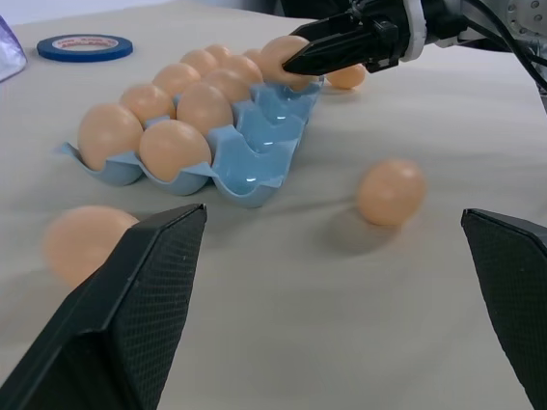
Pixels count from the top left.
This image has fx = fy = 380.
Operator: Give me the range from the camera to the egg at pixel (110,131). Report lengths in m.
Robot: About 0.236 m.
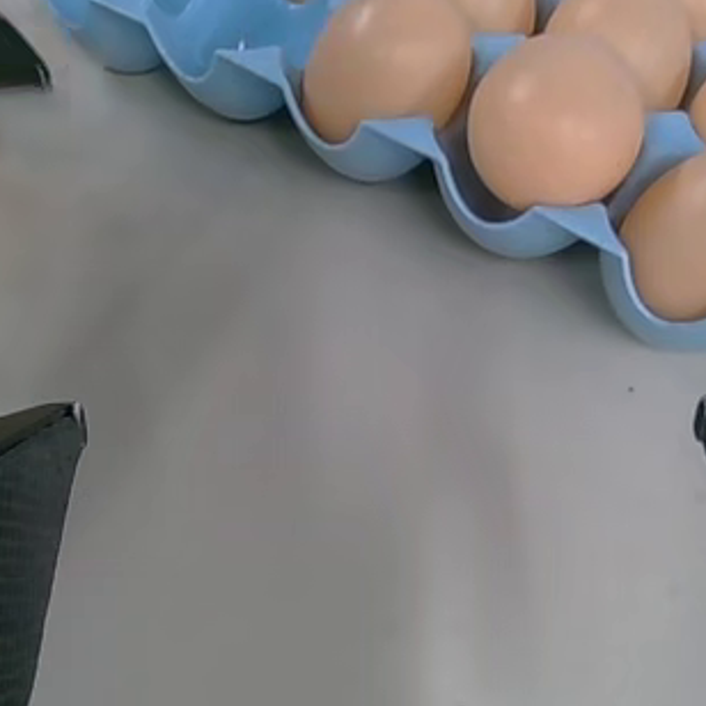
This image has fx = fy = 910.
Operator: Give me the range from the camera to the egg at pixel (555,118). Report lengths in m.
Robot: About 0.211 m.
